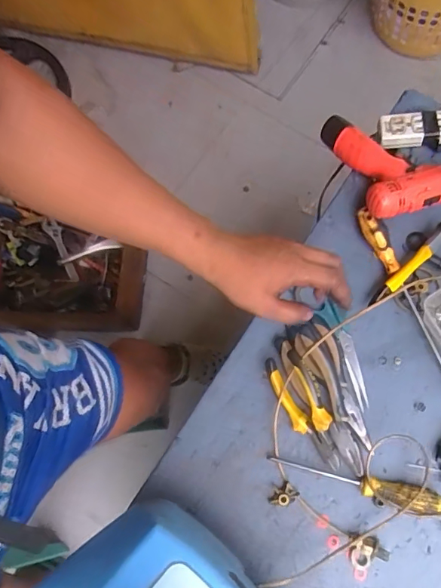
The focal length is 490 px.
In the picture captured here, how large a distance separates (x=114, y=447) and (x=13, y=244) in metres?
0.627

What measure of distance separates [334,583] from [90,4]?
1.646 metres

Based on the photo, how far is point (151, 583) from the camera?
489 mm

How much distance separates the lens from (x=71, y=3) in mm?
1567

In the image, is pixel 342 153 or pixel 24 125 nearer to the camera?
pixel 24 125

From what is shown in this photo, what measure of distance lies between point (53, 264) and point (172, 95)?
27.52 inches

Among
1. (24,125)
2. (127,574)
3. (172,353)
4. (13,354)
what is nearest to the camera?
(24,125)

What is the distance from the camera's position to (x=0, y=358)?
543mm

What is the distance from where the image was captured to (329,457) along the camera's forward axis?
23.66 inches

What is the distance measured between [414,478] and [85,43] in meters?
1.653

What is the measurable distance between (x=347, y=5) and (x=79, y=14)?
83.1cm

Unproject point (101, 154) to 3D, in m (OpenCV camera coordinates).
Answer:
(-0.098, -0.116, 0.434)

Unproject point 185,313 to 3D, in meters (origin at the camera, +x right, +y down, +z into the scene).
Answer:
(-0.094, 0.061, 1.427)

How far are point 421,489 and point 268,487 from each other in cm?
19.0

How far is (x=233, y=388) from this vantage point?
653mm

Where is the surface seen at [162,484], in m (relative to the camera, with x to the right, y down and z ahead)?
(-0.071, 0.246, 0.625)

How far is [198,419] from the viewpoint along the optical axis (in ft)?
2.114

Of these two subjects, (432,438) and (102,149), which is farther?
(432,438)

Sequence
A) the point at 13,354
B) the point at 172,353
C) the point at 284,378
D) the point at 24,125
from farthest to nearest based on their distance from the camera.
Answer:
the point at 172,353
the point at 284,378
the point at 13,354
the point at 24,125

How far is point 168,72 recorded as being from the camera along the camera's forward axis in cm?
168.4

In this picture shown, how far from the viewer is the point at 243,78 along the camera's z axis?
1.615 metres

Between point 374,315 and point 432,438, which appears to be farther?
point 374,315

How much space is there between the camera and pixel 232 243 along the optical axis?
1.585ft
